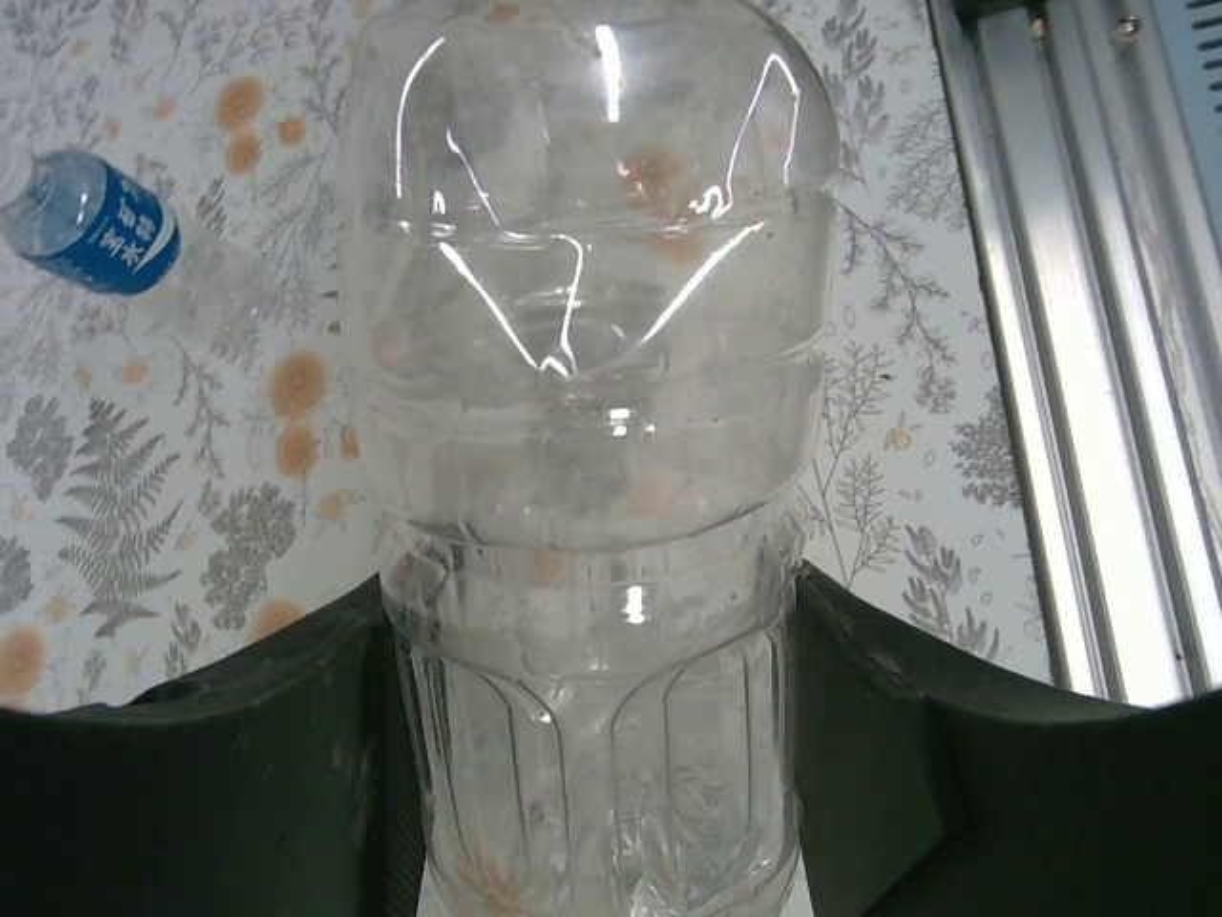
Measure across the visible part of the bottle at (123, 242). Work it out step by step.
Physical size ≈ 5.8 cm
Opposite edges: (101, 293), (146, 190)
Size in the image = sqrt((146 - 101)^2 + (293 - 190)^2) = 112 px
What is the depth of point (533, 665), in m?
0.080
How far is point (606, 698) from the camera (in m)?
0.081
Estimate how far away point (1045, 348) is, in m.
0.328
